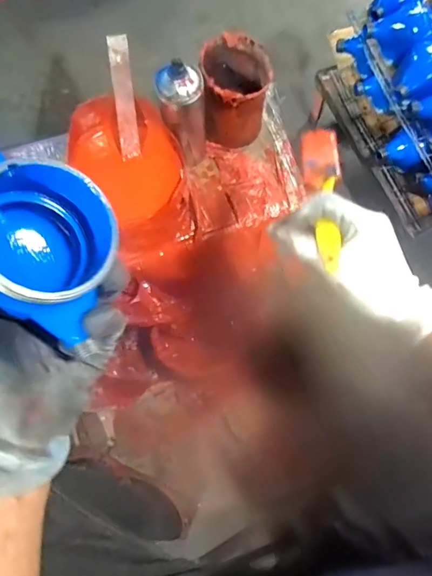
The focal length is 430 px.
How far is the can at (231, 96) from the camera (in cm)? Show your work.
Edges: (227, 31), (238, 148)
Actual size parallel to the image plane ≈ 18.5 cm
Size in the image = √((238 - 227)² + (148 - 31)²) = 118 px
Distance from the camera = focal length × actual size / size in the image = 430 × 18.5 / 118 = 67.4 cm
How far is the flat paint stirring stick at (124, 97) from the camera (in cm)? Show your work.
Edges: (116, 35), (131, 158)
Actual size parallel to the image plane ≈ 16.3 cm
Size in the image = √((131 - 116)² + (158 - 35)²) = 124 px
Distance from the camera = focal length × actual size / size in the image = 430 × 16.3 / 124 = 56.5 cm
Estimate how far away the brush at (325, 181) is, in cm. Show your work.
Edges: (319, 128), (330, 273)
Actual size parallel to the image plane ≈ 13.7 cm
Size in the image = √((330 - 319)² + (273 - 128)²) = 145 px
Distance from the camera = focal length × actual size / size in the image = 430 × 13.7 / 145 = 40.6 cm
